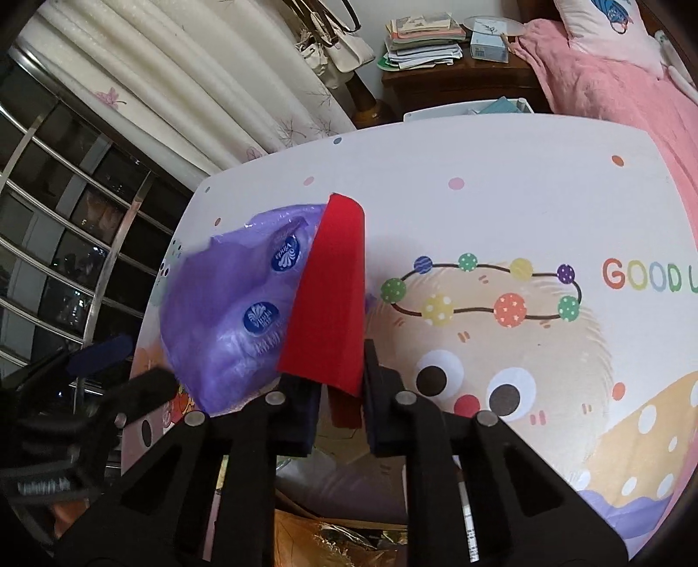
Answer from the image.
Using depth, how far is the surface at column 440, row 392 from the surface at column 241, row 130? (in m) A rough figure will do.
It's about 0.64 m.
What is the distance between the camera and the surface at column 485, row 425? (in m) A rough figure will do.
It's about 0.06 m away.
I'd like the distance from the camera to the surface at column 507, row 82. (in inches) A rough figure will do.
Approximately 22 in.
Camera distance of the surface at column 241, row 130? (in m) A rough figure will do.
Estimated at 0.53 m.
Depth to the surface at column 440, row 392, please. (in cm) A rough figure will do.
I'd say 15 cm.
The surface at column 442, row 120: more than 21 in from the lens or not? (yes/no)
no
